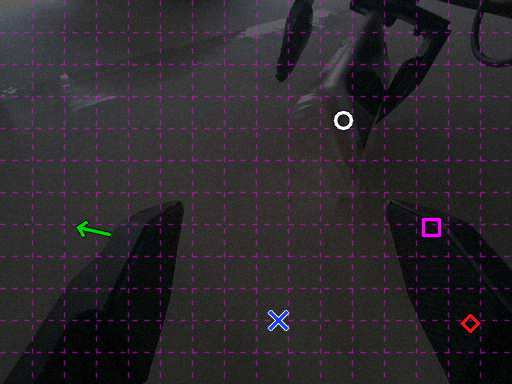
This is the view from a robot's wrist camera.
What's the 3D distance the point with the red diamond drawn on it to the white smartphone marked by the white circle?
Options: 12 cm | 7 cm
12 cm

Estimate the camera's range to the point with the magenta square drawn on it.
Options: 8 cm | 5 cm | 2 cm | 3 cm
8 cm

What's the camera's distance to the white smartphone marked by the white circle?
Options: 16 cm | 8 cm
16 cm

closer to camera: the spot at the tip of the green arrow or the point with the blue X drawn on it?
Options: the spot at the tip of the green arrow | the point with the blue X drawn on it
the point with the blue X drawn on it

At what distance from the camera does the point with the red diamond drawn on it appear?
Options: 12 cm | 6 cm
6 cm

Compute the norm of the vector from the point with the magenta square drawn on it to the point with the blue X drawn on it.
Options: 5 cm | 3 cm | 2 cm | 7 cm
7 cm

